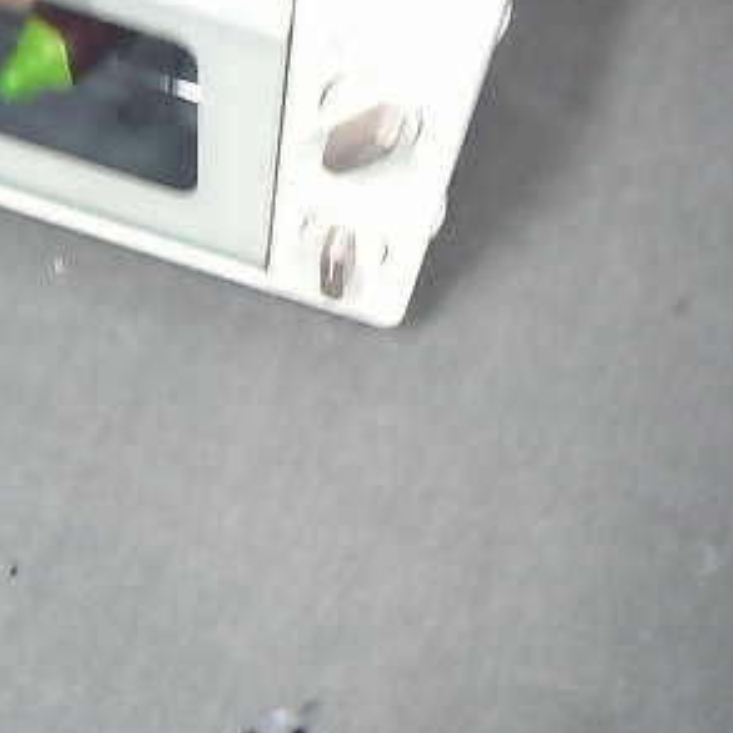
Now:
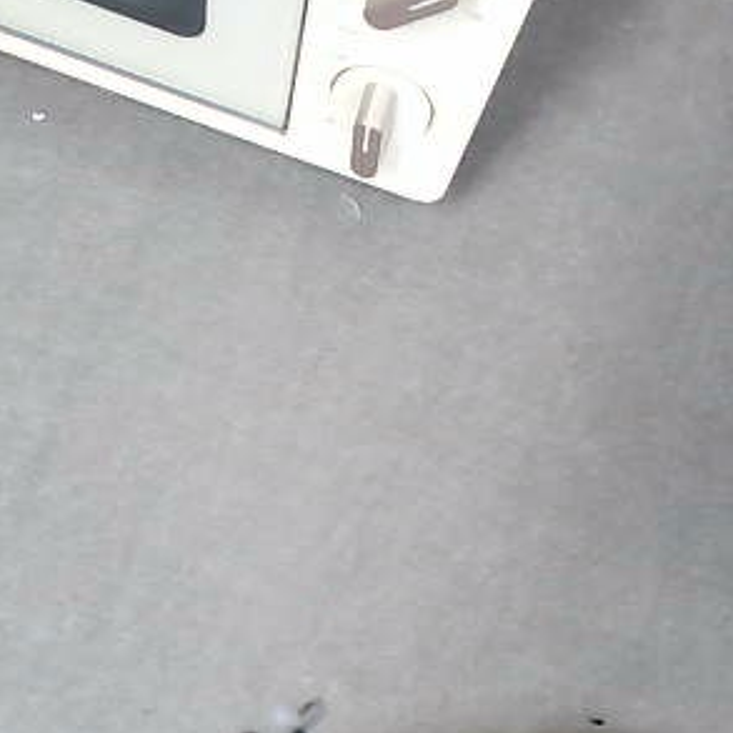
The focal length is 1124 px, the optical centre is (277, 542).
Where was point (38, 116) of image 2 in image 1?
[59, 265]
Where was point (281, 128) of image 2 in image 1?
[263, 266]
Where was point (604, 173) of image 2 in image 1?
[543, 303]
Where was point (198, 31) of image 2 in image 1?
[192, 186]
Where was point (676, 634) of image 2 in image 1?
[630, 693]
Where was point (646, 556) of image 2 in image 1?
[598, 624]
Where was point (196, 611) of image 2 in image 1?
[194, 677]
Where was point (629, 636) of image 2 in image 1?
[587, 696]
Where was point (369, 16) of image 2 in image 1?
[325, 166]
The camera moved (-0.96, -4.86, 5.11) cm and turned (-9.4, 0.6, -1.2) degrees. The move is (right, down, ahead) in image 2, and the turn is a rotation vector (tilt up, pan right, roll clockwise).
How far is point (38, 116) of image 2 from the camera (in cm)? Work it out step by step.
In image 1: (59, 265)
Lens distortion: small
Corrected for the turn = (59, 265) rotated by (9.4, -0.6, 1.2) degrees = (42, 53)
Parallax in y = 53 − 116 = -63 px
Pixels from centre = 53 − 542 = -489 px
Depth = (focal length × move down − pixels from centre × move ahead) ÷ parallax = (1124 × (-4.86) − (-489) × 5.11) ÷ (-63) = (-5462.64 − (-2498.79)) ÷ (-63) = -2963.85 ÷ (-63) = 47.0 cm
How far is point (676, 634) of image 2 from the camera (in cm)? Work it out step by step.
In image 1: (630, 693)
Lens distortion: small
Corrected for the turn = (630, 693) rotated by (9.4, -0.6, 1.2) degrees = (613, 515)
Parallax in y = 515 − 634 = -119 px
Pixels from centre = 515 − 542 = -27 px
Depth = (focal length × move down − pixels from centre × move ahead) ÷ parallax = (1124 × (-4.86) − (-27) × 5.11) ÷ (-119) = (-5462.64 − (-137.97)) ÷ (-119) = -5324.67 ÷ (-119) = 44.7 cm
